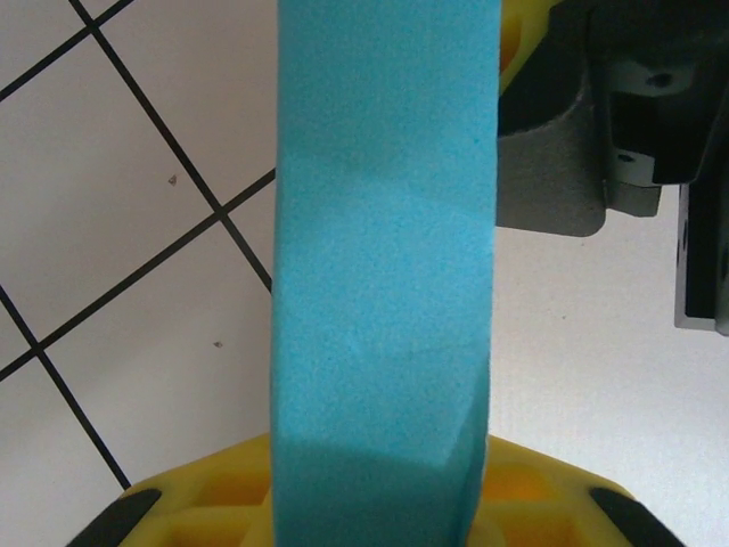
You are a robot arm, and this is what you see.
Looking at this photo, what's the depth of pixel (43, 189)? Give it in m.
0.193 m.
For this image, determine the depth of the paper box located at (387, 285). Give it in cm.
5.4 cm.
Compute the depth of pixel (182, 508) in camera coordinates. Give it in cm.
5.9 cm.
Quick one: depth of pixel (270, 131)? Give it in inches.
7.3 in.
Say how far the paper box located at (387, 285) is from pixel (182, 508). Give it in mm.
40 mm.
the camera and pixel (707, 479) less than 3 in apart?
Nope.
